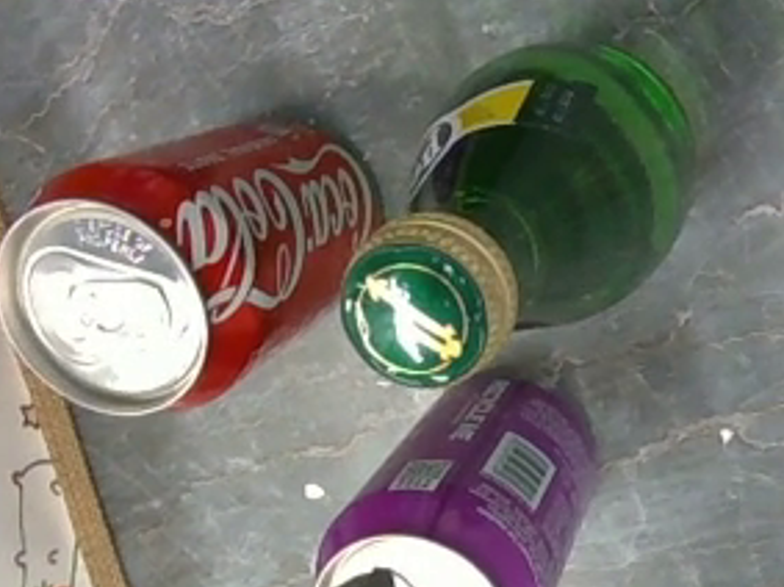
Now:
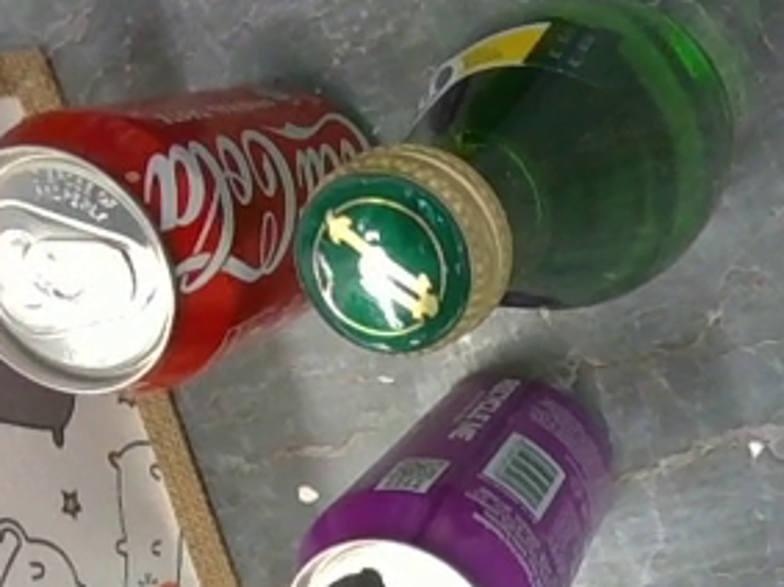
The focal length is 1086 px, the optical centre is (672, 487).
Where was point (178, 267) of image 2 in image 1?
[209, 300]
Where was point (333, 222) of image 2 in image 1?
[372, 284]
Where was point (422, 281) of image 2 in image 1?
[447, 329]
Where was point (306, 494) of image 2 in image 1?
[312, 491]
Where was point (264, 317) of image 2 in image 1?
[280, 337]
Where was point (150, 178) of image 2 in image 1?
[181, 223]
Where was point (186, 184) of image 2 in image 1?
[212, 226]
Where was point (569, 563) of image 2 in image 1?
[563, 547]
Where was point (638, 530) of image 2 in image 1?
[622, 513]
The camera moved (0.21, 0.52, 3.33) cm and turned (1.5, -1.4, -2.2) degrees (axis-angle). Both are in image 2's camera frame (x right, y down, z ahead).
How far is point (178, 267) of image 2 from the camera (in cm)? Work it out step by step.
Match in image 1: (209, 300)
Lens distortion: small
With the camera's turn undone = (209, 300) rotated by (-1.5, 1.4, 2.2) degrees = (249, 314)
Parallax in x = 249 - 178 = 71 px
Pixels from centre = 249 - 672 = -423 px
Depth = (focal length · move right - pixels from centre · move ahead) / parallax = (1086 · 0.21 - (-423) · 3.33) / 71 = (228.06 - (-1408.59)) / 71 = 1636.65 / 71 = 23.1 cm
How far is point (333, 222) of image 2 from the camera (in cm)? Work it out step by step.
Match in image 1: (372, 284)
Lens distortion: small
With the camera's turn undone = (372, 284) rotated by (-1.5, 1.4, 2.2) degrees = (409, 304)
Parallax in y = 304 - 222 = 82 px
Pixels from centre = 304 - 487 = -183 px
Depth = (focal length · move down - pixels from centre · move ahead) / parallax = (1086 · 0.52 - (-183) · 3.33) / 82 = (564.72 - (-609.39)) / 82 = 1174.11 / 82 = 14.3 cm
